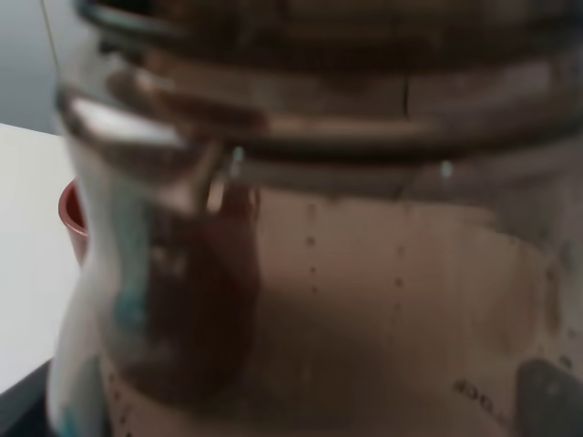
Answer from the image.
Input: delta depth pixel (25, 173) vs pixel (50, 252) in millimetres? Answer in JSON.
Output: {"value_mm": 90}
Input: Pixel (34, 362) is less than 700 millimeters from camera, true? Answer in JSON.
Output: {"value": true}
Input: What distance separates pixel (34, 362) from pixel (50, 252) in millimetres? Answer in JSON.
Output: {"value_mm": 99}
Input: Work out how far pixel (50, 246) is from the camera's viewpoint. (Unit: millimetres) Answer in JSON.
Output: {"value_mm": 376}
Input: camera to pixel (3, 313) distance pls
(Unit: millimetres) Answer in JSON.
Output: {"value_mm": 322}
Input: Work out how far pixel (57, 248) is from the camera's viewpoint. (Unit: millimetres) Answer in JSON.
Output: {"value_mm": 374}
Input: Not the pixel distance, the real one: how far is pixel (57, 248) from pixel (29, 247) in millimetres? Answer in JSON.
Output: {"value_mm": 19}
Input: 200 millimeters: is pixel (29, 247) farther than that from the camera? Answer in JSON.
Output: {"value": true}
